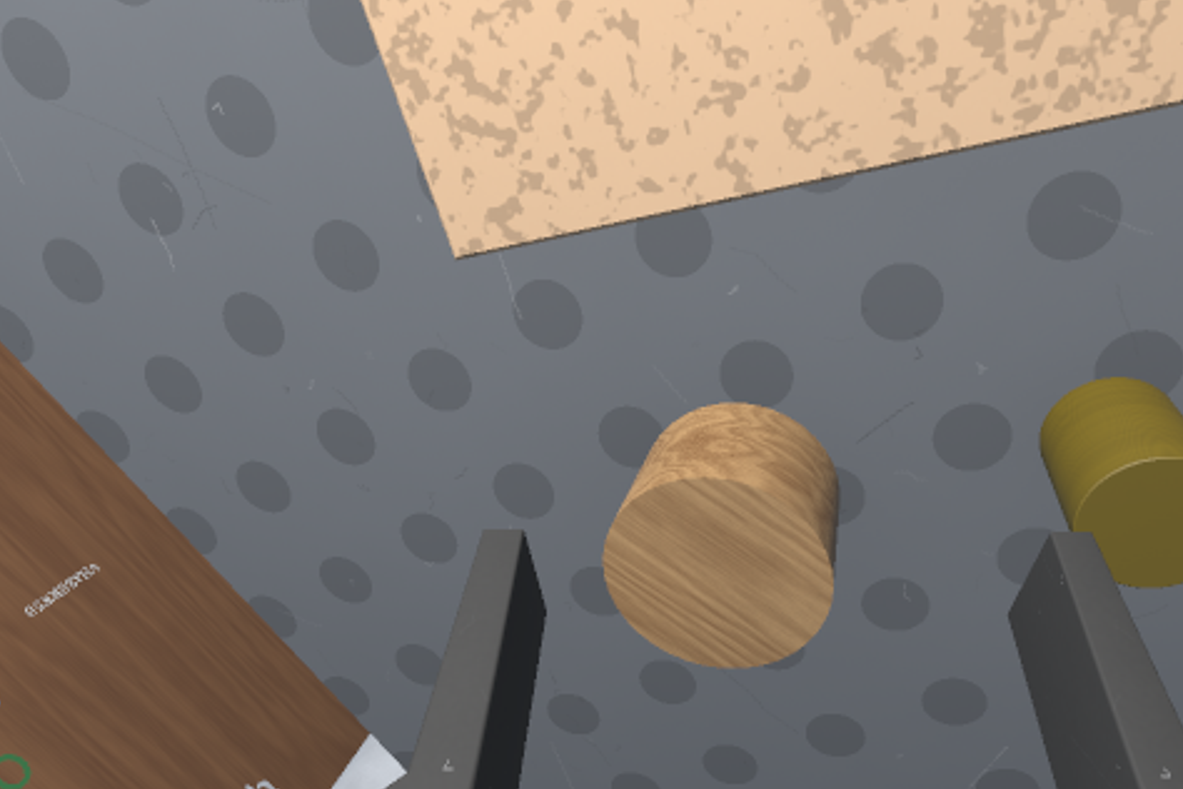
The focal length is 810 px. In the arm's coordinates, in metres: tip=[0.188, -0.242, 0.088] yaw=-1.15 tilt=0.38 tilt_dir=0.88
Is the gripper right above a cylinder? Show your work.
Cylinder: at (727, 538)
Going straight down, the gripper lands at: (812, 388)
Gap right in the picture ≈ -0.013 m
Gap up in the picture ≈ -0.017 m
Picture right, in the arm's axes = (cos(yaw), sin(yaw)) = (cos(-1.15), sin(-1.15)) = (0.408, -0.913)
Picture up, in the arm's axes = (-sin(yaw), cos(yaw)) = (0.913, 0.408)
Move = gap right · picture right + gap up · picture up = -0.013 · (0.408, -0.913) + (-0.017) · (0.913, 0.408) = (-0.021, 0.005) m
Goal = tip + move = (0.188, -0.242) + (-0.021, 0.005) = (0.167, -0.237) m
Length of the move = √((-0.021)² + 0.005²) = 0.022 m
Lined up (within 0.02 m)? 0.022 ≥ 0.02, so no
